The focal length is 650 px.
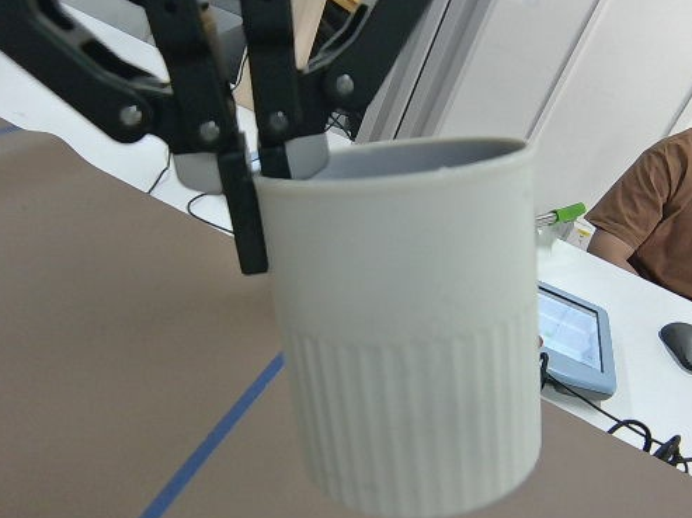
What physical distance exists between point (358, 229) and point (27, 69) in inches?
2.99

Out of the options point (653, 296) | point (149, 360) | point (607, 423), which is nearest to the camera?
point (149, 360)

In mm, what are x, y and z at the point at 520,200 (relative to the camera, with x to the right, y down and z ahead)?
(37, -13, 136)

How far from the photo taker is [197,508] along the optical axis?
403 millimetres

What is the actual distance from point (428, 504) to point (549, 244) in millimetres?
1119

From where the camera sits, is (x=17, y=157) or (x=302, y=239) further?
(x=17, y=157)

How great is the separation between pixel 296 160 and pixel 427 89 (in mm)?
394

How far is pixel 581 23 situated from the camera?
2.19 metres

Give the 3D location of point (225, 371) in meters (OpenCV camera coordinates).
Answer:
(-0.093, 0.087, 0.508)

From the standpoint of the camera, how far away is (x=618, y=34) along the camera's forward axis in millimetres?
2165

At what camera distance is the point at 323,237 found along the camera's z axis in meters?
0.14

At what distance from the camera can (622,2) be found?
2.12m

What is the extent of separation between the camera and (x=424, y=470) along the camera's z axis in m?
0.15

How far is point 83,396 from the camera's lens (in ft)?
1.46

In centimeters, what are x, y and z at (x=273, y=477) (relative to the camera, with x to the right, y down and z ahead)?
(-4.9, 14.6, 43.9)

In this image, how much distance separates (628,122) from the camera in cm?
226.9

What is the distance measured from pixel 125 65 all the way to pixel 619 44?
92.87 inches

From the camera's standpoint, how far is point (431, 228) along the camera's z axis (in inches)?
5.11

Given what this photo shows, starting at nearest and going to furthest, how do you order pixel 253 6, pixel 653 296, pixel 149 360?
pixel 253 6, pixel 149 360, pixel 653 296

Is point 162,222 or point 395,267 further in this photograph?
point 162,222

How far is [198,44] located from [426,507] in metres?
0.12

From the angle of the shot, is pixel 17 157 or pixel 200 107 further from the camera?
pixel 17 157

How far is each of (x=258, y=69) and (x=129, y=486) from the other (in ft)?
1.11
